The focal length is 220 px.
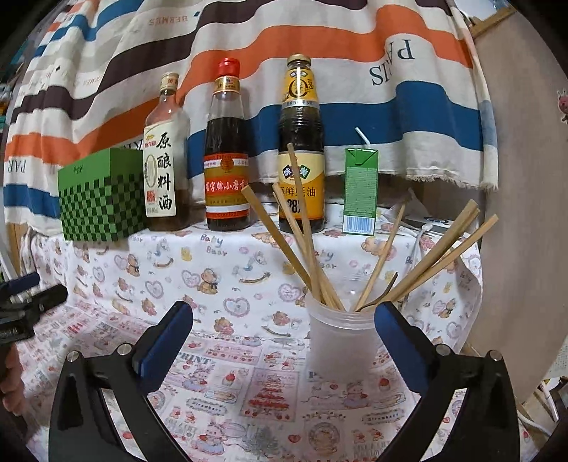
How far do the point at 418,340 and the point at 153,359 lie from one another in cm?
10.3

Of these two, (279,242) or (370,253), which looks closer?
(279,242)

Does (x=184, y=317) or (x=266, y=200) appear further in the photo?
(x=266, y=200)

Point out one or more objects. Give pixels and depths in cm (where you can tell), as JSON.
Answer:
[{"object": "translucent plastic cup", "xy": [340, 338], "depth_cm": 18.1}, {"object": "brown wall", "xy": [525, 213]}, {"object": "dark metal fork", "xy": [392, 281]}, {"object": "green drink carton", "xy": [360, 192], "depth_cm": 24.8}]

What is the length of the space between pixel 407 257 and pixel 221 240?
0.238 metres

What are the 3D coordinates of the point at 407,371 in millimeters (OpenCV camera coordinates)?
(49, 53, 65)

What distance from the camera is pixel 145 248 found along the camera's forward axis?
0.264m

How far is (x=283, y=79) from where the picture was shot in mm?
239

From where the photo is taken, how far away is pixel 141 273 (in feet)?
0.904

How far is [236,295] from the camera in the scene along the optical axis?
275 mm

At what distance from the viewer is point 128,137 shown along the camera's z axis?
0.322 metres

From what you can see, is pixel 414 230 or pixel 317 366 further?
pixel 414 230

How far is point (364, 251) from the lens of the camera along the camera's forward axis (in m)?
0.250

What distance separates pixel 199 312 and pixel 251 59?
0.394 metres

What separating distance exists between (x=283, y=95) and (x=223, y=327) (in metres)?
0.331

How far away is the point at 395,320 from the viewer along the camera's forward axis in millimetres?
85

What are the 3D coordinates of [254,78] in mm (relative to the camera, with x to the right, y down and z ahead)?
(-46, -248, 267)

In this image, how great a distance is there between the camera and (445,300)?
0.264 meters
